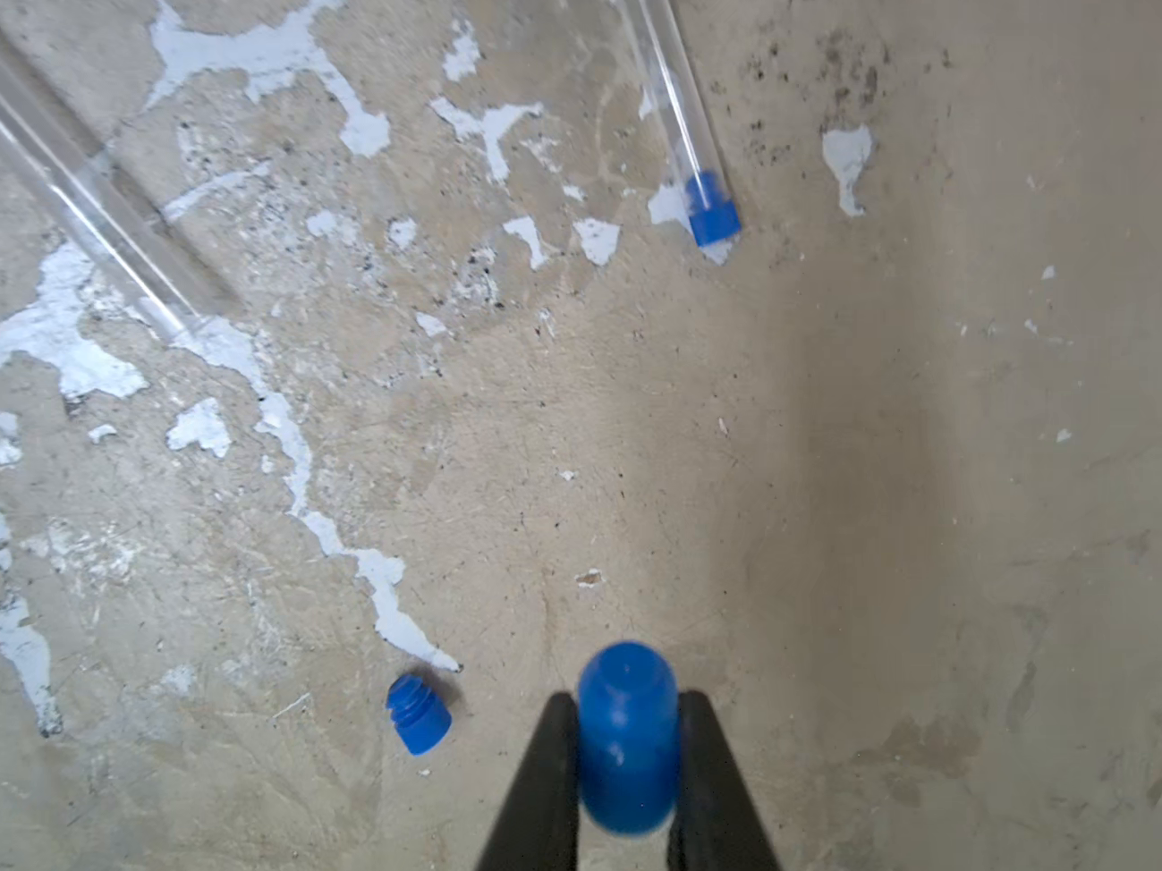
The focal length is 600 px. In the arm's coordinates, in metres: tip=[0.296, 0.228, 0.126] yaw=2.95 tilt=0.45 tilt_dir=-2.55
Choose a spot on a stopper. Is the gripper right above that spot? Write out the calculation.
Stopper: at (628, 744)
Spot straight below the gripper: (623, 729)
Error right in the image ≈ -0.004 m
Error up in the image ≈ 0.008 m, ignoring height (the point only appears below the landing spot because of the viewpoint)
Image right, in the arm's axes = (cos(yaw), sin(yaw)) = (cos(2.95), sin(2.95)) = (-0.982, 0.190)
Image up, in the arm's axes = (-sin(yaw), cos(yaw)) = (-0.190, -0.982)
Move = error right * image right + error up * image up = -0.004 * (-0.982, 0.190) + 0.008 * (-0.190, -0.982) = (0.002, -0.009) m
Target = tip + move = (0.296, 0.228) + (0.002, -0.009) = (0.298, 0.219) m
Distance to move = sqrt(0.002^2 + (-0.009)^2) = 0.009 m
Lined up (within 0.02 m)? 0.009 < 0.02, so yes
